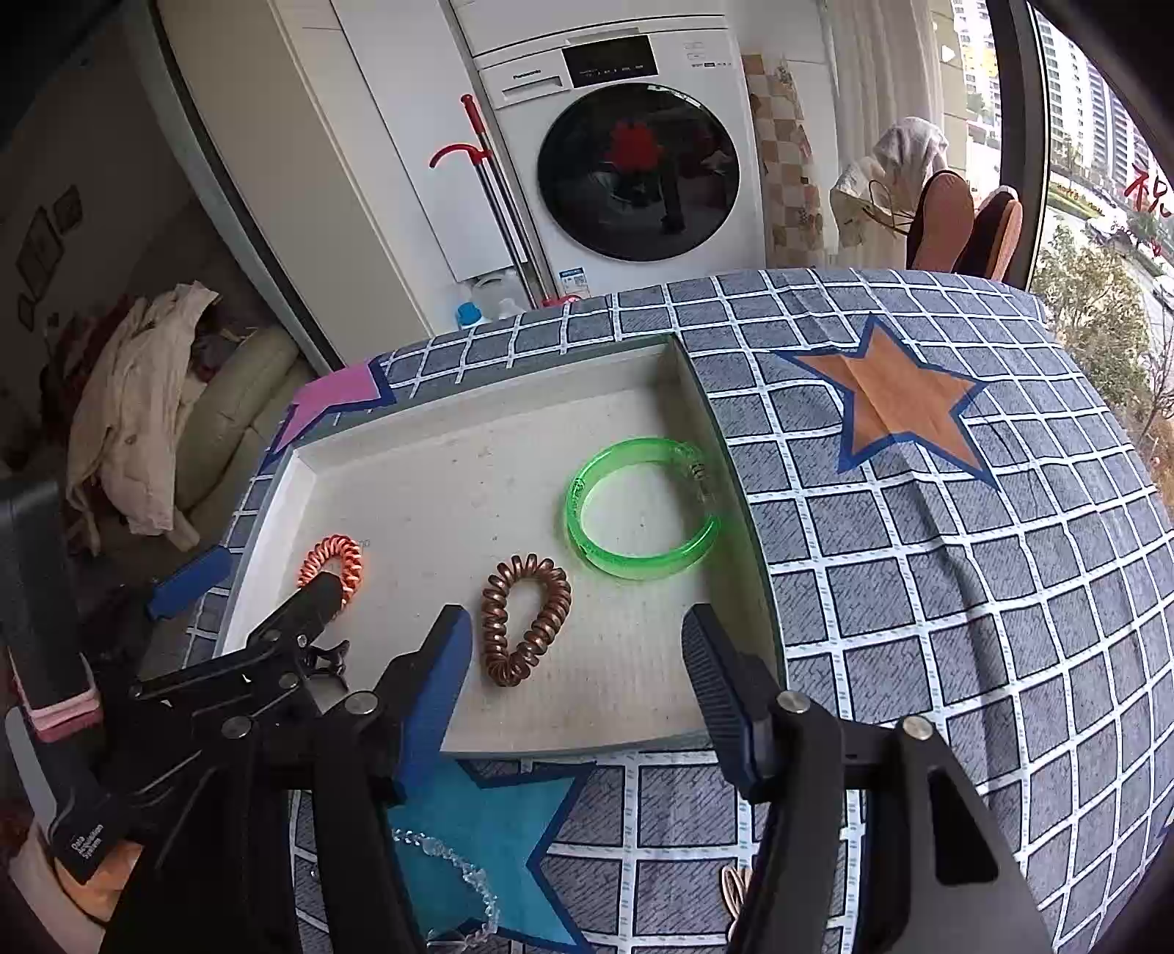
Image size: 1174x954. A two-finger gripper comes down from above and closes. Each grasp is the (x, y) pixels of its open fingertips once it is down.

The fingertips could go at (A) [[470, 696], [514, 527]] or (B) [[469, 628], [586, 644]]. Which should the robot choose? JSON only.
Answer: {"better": "B", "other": "slips"}

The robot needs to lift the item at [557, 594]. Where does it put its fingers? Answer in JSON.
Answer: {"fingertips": [[472, 613], [591, 636]]}

